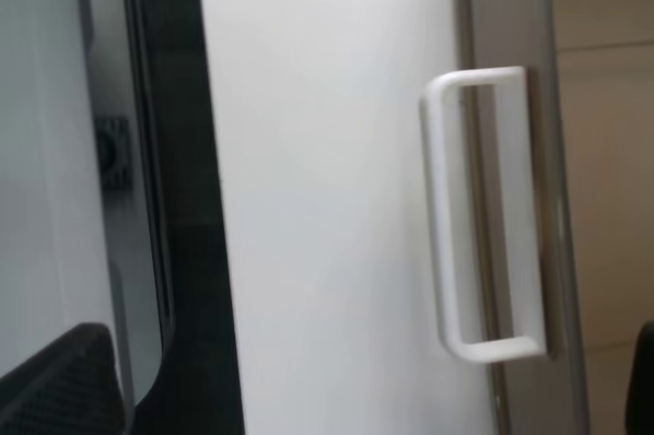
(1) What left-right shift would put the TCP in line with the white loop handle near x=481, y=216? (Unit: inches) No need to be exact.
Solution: Right by 2 inches
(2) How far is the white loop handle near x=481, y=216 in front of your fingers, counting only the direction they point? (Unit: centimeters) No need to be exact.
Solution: About 15 centimeters
